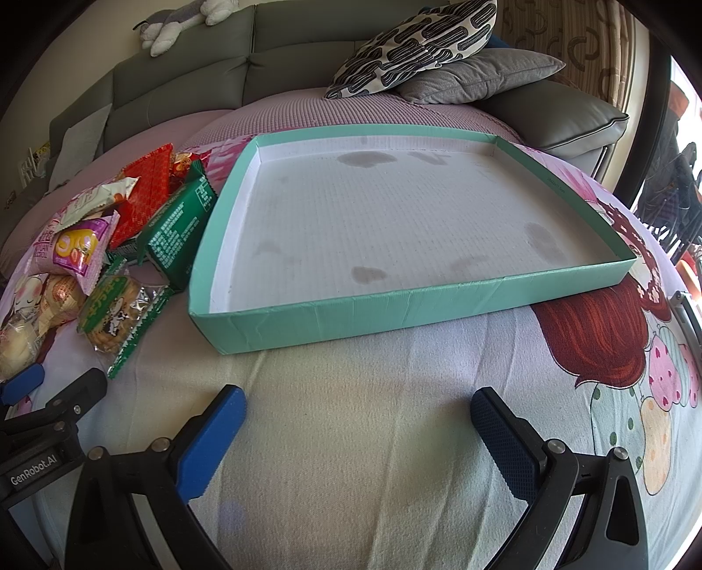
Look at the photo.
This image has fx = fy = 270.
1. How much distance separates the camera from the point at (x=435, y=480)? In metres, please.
0.083 metres
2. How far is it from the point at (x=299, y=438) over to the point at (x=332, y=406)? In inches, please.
0.7 inches
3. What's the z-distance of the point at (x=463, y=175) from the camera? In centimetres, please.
22.3 centimetres
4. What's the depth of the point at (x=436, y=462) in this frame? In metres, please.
0.087 metres
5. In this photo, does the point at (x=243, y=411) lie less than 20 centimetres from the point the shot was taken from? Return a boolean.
True
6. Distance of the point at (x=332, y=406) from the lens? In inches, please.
4.0 inches
